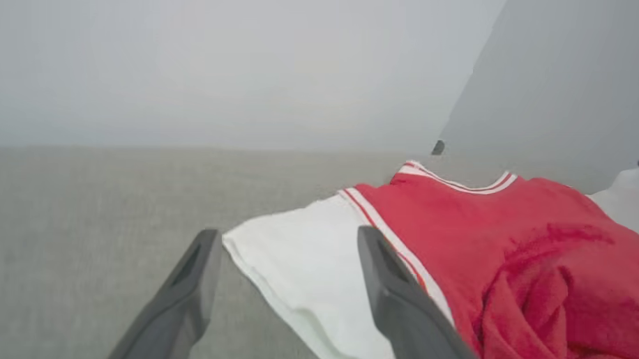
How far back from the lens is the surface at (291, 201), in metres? Depth: 0.25 metres.
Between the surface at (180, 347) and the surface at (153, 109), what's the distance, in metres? About 0.46 metres apart.
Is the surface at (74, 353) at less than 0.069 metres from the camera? nope
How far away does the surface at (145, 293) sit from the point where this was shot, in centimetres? Somewhere near 17 centimetres.
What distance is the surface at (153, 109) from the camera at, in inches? 18 inches or so.
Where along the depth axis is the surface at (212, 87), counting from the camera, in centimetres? The camera is 48 centimetres from the surface at (212, 87).
